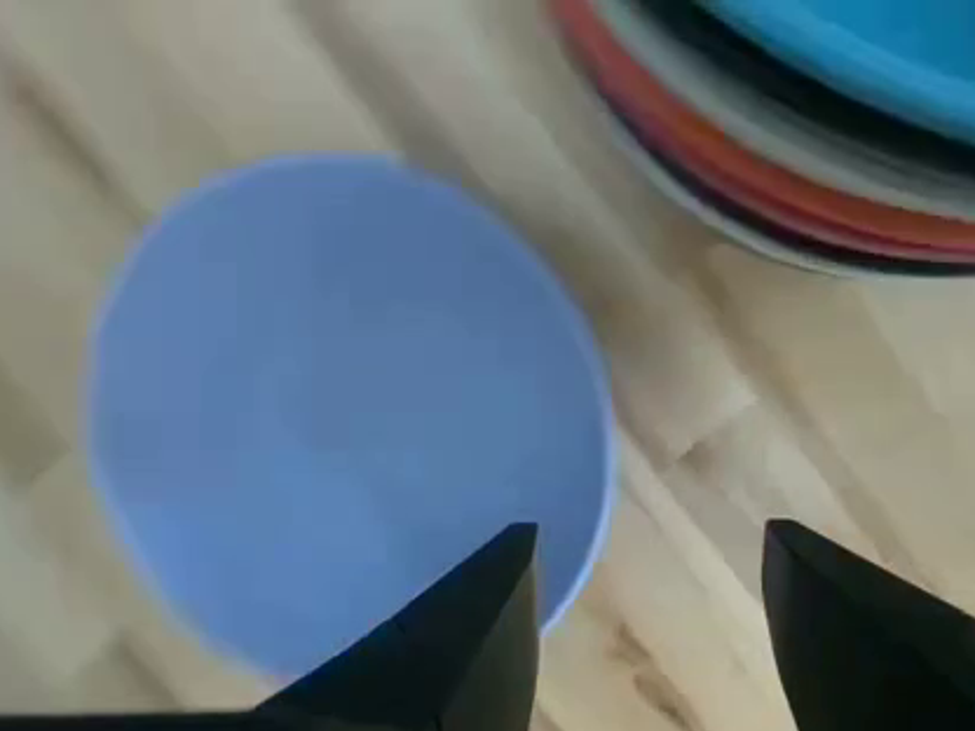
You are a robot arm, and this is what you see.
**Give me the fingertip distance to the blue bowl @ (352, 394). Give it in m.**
0.153 meters

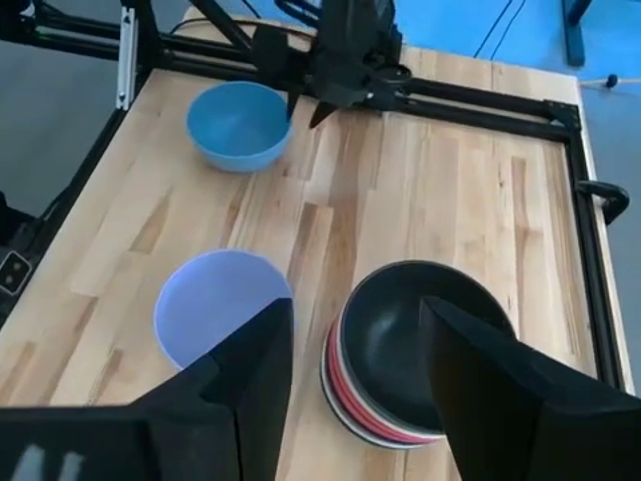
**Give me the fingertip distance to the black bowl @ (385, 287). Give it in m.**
0.315 meters

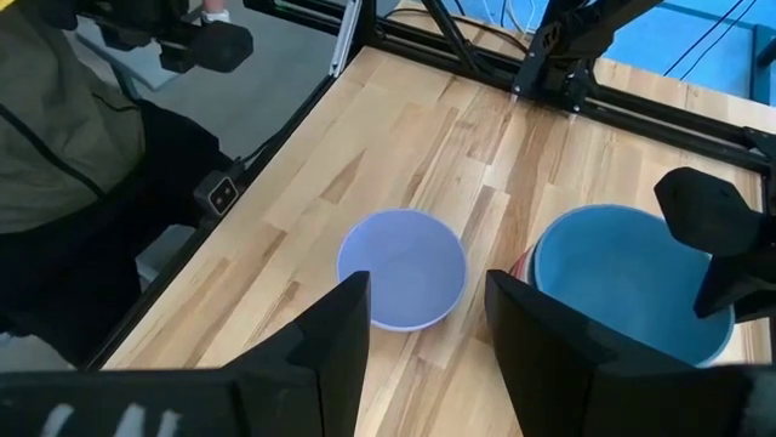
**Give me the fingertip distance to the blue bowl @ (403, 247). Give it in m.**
0.380 meters

